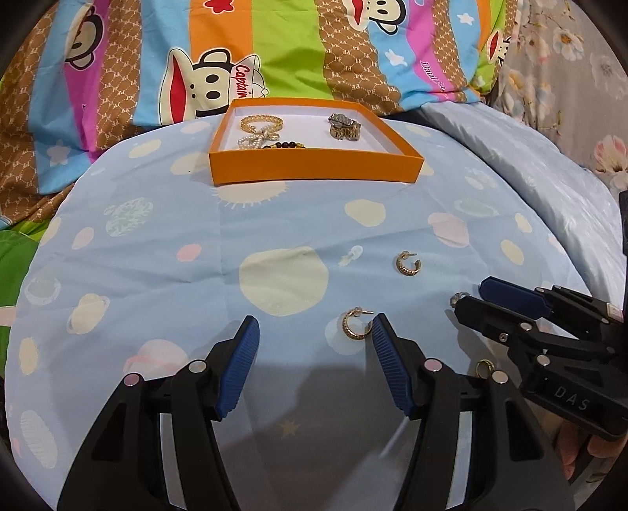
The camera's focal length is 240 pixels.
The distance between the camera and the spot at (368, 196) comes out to 20.6 centimeters.
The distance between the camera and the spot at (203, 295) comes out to 13.3 centimeters.
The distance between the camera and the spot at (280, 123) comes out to 28.9 centimeters.
